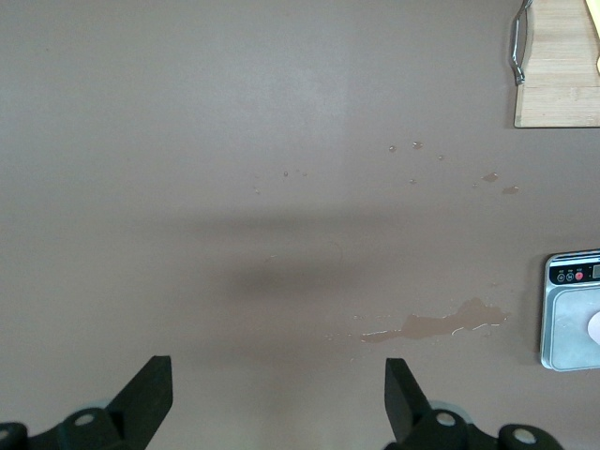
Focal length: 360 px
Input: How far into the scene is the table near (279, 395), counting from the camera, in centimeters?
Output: 62.1
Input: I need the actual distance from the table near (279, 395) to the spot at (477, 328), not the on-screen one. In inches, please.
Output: 13.9
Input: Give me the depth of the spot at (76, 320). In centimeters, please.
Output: 57.5
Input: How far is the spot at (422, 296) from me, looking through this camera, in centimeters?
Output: 59.1
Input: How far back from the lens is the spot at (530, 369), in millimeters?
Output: 631
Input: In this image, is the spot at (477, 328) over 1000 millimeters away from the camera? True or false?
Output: False
